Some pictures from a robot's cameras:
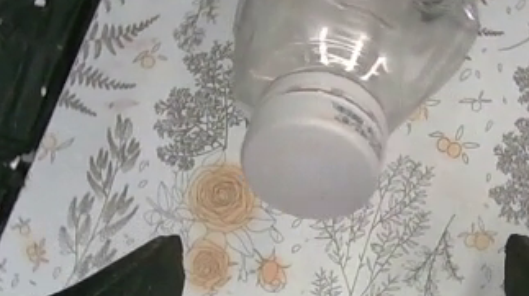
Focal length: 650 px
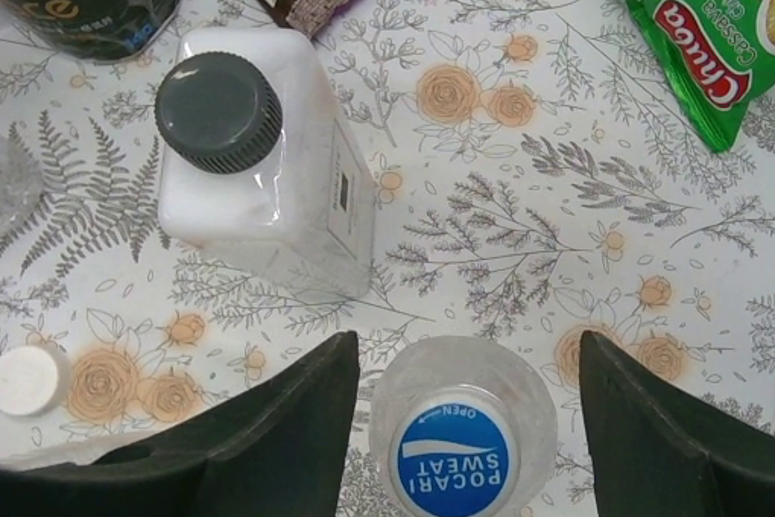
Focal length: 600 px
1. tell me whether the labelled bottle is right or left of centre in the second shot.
left
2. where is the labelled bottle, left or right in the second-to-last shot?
right
